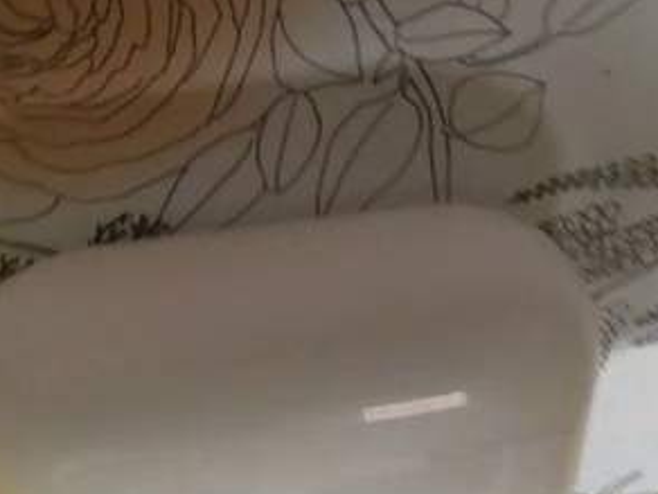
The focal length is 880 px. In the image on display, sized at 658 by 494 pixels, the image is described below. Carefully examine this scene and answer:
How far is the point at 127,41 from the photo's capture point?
0.238 feet

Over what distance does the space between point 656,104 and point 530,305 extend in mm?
24

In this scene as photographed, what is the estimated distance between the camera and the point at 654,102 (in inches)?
3.21

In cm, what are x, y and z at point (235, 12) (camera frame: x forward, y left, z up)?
(7.2, 0.8, 2.0)

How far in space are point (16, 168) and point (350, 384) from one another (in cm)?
3.6

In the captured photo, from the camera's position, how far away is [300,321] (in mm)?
72

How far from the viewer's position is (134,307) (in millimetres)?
73

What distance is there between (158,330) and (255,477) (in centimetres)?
1.7

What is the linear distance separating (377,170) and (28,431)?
0.127ft

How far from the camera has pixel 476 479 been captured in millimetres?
84

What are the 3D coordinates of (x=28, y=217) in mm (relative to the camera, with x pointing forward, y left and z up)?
(84, 29, 3)

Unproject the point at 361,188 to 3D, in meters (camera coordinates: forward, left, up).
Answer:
(0.085, -0.003, 0.006)

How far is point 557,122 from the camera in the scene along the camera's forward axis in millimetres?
82

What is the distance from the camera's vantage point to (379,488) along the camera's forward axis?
8.3 cm

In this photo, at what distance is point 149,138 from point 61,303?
0.65 inches

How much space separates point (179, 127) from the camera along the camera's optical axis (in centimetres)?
7.9

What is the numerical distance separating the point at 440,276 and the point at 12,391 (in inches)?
1.44

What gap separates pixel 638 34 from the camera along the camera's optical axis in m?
0.076
